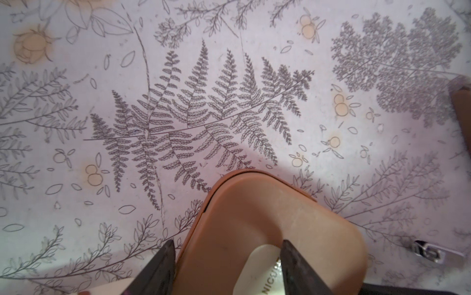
camera range to the cream badge near column 263, row 258: 0.086 meters
left/right shift for the cream badge near column 263, row 258: 0.017 meters to the right
